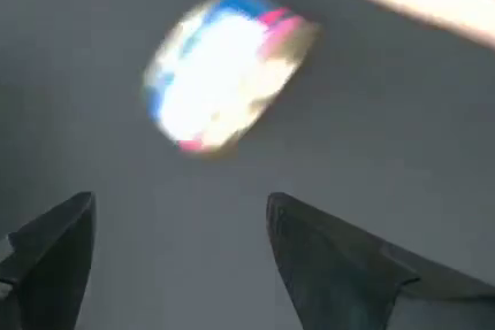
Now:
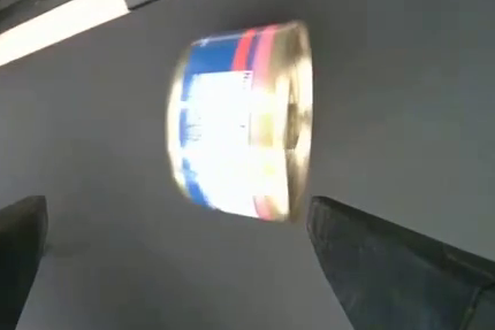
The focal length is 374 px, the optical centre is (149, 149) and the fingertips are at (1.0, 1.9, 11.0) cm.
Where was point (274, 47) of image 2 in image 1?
[288, 37]
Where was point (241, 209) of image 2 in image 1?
[180, 134]
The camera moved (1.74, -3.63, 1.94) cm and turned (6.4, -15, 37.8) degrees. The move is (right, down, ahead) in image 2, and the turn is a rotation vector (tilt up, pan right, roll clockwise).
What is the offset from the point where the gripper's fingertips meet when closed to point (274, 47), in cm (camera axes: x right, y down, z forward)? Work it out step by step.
Same point in image 1: (288, 37)
Lens distortion: small
Without the rotation = (288, 37) rotated by (-6.4, 15, -37.8) degrees = (300, -28)
Shift in y = -28 - 47 = -75 px
Pixels from centre = -28 - 149 = -177 px
Depth = (focal length * move down - pixels from centre * move ahead) / shift = (374 * (-3.63) - (-177) * 1.94) / (-75) = (-1357.62 - (-343.38)) / (-75) = -1014.24 / (-75) = 13.5 cm
Right of the camera = (x - centre x) * depth / focal length = (274 - 149) * 13.5 / 374 = 4.5 cm
Down from the camera = (y - centre y) * depth / focal length = (47 - 149) * 13.5 / 374 = -3.7 cm
From the fingertips = (right, down, depth) - fingertips = (4.5, -3.7, 13.5) - (1.0, 1.9, 11.0) = (3.5, -5.6, 2.5) cm
Between the fingers? no
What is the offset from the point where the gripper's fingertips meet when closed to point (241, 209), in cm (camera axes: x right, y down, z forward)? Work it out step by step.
Same point in image 1: (180, 134)
Lens distortion: small
Without the rotation = (180, 134) rotated by (-6.4, 15, -37.8) degrees = (273, 124)
Shift in y = 124 - 209 = -85 px
Pixels from centre = 124 - 149 = -25 px
Depth = (focal length * move down - pixels from centre * move ahead) / shift = (374 * (-3.63) - (-25) * 1.94) / (-85) = (-1357.62 - (-48.5)) / (-85) = -1309.12 / (-85) = 15.4 cm
Right of the camera = (x - centre x) * depth / focal length = (241 - 149) * 15.4 / 374 = 3.8 cm
Down from the camera = (y - centre y) * depth / focal length = (209 - 149) * 15.4 / 374 = 2.5 cm
From the fingertips = (right, down, depth) - fingertips = (3.8, 2.5, 15.4) - (1.0, 1.9, 11.0) = (2.8, 0.6, 4.4) cm
Between the fingers? no
